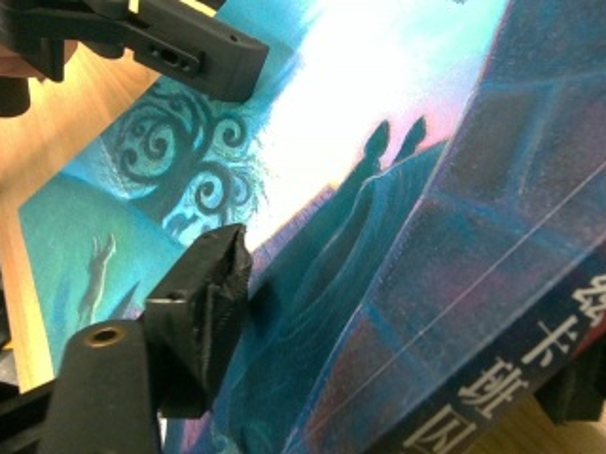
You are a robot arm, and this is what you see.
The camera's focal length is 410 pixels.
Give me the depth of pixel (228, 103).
6.1 in.
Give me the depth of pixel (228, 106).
6.0 in.
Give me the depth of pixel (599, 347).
2.7 in.
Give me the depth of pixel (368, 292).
3.4 in.
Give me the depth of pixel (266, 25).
6.5 in.
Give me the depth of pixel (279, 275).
4.0 in.
